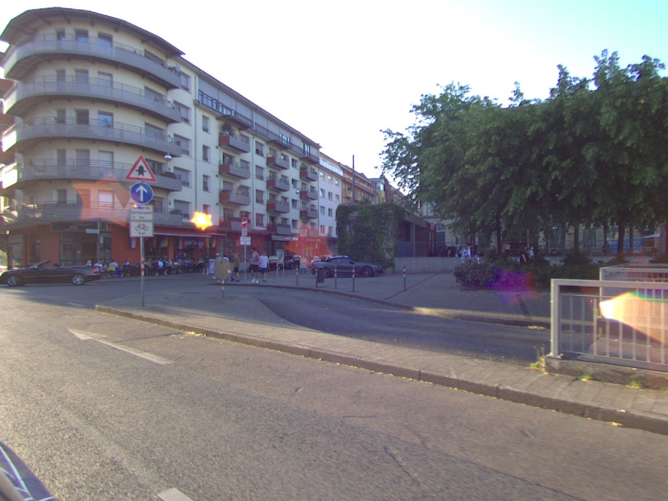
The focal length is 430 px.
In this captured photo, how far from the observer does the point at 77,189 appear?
31755 millimetres

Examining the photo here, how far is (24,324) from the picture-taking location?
1004 cm

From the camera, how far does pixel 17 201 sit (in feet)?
123

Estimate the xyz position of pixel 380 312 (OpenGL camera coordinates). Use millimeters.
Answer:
(1247, -1617, -11569)

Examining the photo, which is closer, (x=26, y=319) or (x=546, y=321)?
(x=546, y=321)

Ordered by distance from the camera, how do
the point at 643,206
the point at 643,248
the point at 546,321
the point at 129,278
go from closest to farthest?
the point at 546,321, the point at 643,206, the point at 129,278, the point at 643,248

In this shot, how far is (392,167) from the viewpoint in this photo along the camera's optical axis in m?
32.0

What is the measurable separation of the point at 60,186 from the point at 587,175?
1307 inches

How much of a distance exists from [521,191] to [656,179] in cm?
359

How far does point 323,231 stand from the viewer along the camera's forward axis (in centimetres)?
7434

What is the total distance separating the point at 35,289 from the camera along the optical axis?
70.5ft

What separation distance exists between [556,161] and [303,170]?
51.4m

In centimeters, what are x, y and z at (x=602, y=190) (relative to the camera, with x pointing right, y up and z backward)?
(843, 184, -1323)

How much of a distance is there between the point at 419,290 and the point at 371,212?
49.2 feet

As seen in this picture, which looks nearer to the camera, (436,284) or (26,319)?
(26,319)

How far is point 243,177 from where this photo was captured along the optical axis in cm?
4638

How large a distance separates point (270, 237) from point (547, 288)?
42.9m

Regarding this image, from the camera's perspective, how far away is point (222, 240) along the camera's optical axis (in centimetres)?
4497

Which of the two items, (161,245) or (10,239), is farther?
(10,239)

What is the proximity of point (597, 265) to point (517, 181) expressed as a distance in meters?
3.75

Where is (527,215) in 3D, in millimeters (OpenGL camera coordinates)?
(6574, 1167, -14449)

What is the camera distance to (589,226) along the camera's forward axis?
623 inches

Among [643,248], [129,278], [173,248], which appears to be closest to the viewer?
[129,278]
